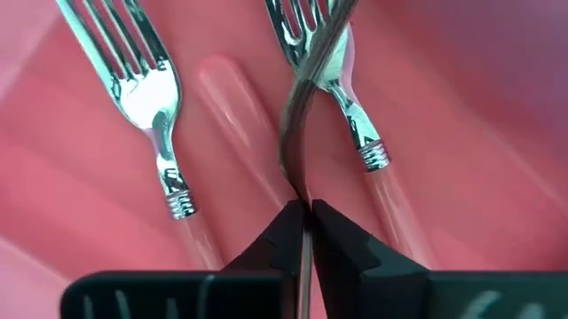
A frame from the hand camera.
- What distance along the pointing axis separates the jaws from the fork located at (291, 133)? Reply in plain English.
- Along the gripper's pointing direction, the fork located at (291, 133) lies ahead of the fingertips by 1.0 cm.
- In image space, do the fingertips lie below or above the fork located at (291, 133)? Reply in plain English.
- In the photo, the fingertips are below the fork located at (291, 133).
